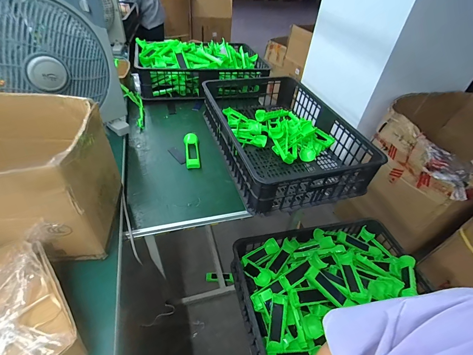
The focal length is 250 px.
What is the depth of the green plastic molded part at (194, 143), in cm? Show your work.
Edge pixels: (190, 132), (193, 169)
True span ≈ 12.3 cm
Span in pixels = √((193 - 190)² + (169 - 132)²) = 37 px
Distance from the camera = focal length · true span / span in pixels = 250 · 12.3 / 37 = 83.1 cm
